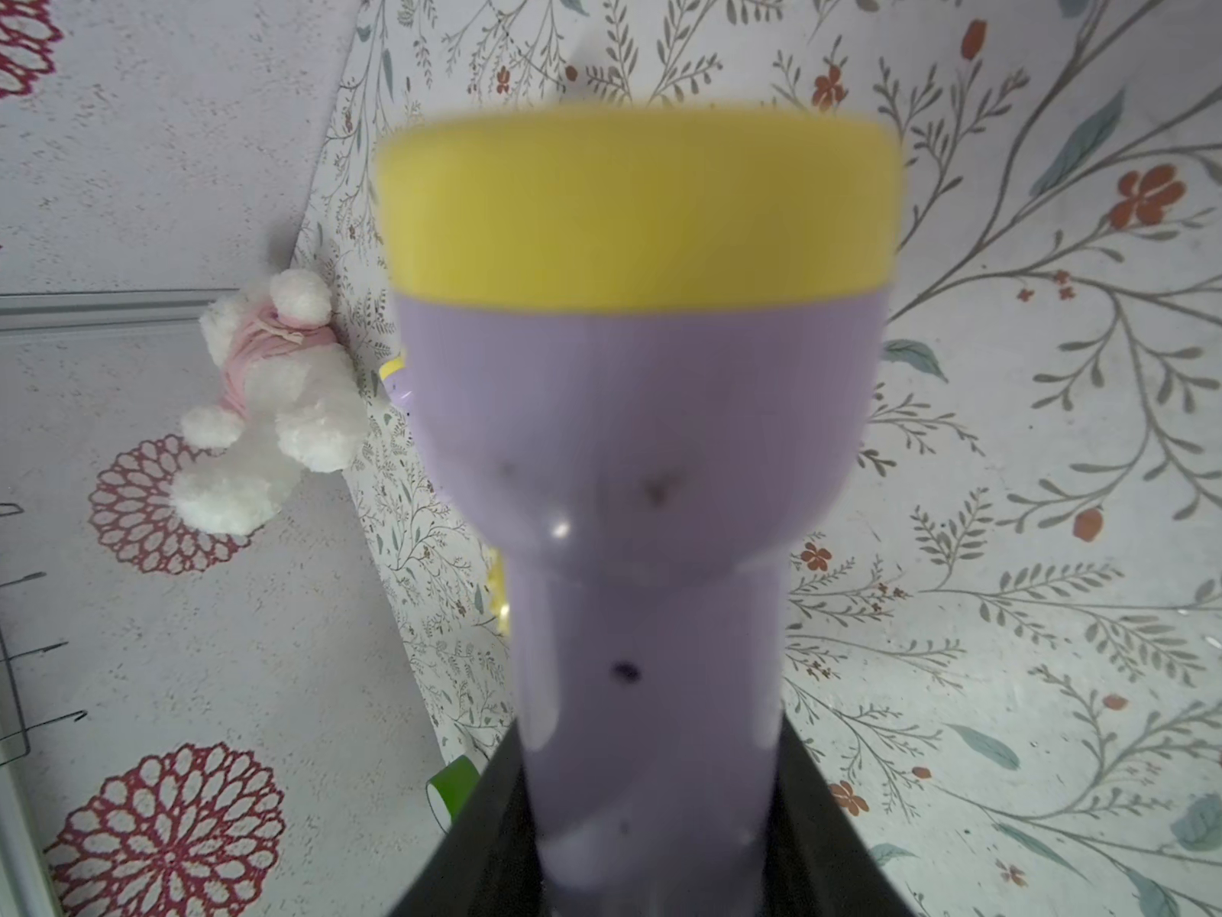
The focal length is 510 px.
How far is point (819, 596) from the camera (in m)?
0.249
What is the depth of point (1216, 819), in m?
0.168
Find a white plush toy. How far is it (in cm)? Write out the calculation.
Location: (287, 422)
Edge pixels: (257, 528), (300, 270)
Span in pixels = √((300 - 257)² + (528 - 270)²) = 262 px
Real span ≈ 24.9 cm
Distance = focal length · real span / span in pixels = 510 · 24.9 / 262 = 48.5 cm
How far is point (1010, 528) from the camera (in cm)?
18.8
